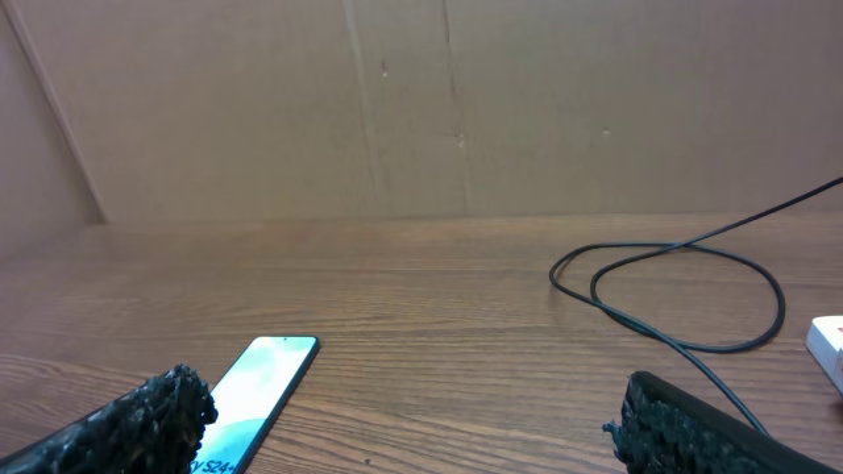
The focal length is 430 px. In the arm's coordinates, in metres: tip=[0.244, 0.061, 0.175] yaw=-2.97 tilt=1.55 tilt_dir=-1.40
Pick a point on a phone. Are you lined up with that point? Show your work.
Phone: pixel (253, 390)
Going straight down, the gripper lands: below the picture
Gap right in the picture ≈ -0.176 m
Gap up in the picture ≈ 0.204 m
Picture right, in the arm's axes = (cos(yaw), sin(yaw)) = (cos(-2.97), sin(-2.97)) = (-0.985, -0.171)
Picture up, in the arm's axes = (-sin(yaw), cos(yaw)) = (0.171, -0.985)
Move = gap right · picture right + gap up · picture up = -0.176 · (-0.985, -0.171) + 0.204 · (0.171, -0.985) = (0.208, -0.171) m
Goal = tip + move = (0.244, 0.061) + (0.208, -0.171) = (0.452, -0.110) m
Distance to move = √(0.208² + (-0.171)²) = 0.269 m
Lined up (within 0.02 m)? 0.269 ≥ 0.02, so no
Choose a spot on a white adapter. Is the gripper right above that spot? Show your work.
White adapter: pixel (823, 342)
Going straight down, the gripper lands: below the picture
Gap right in the picture ≈ 0.264 m
Gap up in the picture ≈ 0.169 m
Picture right, in the arm's axes = (cos(yaw), sin(yaw)) = (cos(-2.97), sin(-2.97)) = (-0.985, -0.171)
Picture up, in the arm's axes = (-sin(yaw), cos(yaw)) = (0.171, -0.985)
Move = gap right · picture right + gap up · picture up = 0.264 · (-0.985, -0.171) + 0.169 · (0.171, -0.985) = (-0.231, -0.212) m
Goal = tip + move = (0.244, 0.061) + (-0.231, -0.212) = (0.013, -0.151) m
Distance to move = √((-0.231)² + (-0.212)²) = 0.314 m
Lined up (within 0.02 m)? 0.314 ≥ 0.02, so no
